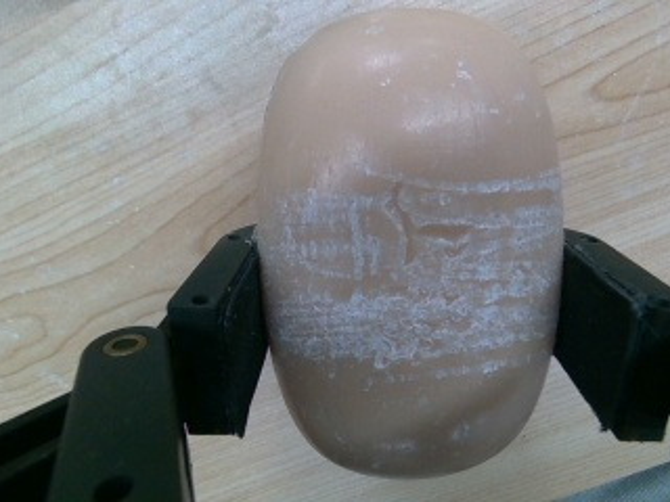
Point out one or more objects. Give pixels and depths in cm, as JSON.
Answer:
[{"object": "beige soap bar", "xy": [409, 239], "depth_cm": 7.0}]

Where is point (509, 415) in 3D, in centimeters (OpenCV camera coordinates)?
(3.1, 2.9, 7.8)

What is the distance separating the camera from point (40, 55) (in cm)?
12.0

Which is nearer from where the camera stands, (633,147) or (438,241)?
(438,241)

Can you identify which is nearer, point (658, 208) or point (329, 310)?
point (329, 310)

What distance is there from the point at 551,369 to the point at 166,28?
0.485ft

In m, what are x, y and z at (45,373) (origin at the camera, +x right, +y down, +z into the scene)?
(-0.088, 0.038, 0.143)

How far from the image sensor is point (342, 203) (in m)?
0.07

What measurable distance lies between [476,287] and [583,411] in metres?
0.10

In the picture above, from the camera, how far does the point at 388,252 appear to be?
71 millimetres

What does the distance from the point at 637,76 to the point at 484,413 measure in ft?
0.34

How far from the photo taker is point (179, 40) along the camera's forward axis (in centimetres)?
11.8

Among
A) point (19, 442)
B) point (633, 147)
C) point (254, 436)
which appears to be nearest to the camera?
point (19, 442)

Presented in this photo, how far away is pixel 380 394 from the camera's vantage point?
76 millimetres

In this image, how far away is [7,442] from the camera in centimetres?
6.5

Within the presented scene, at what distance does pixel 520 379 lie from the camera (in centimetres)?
7.7

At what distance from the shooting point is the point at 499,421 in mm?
78

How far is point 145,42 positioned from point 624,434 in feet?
0.45
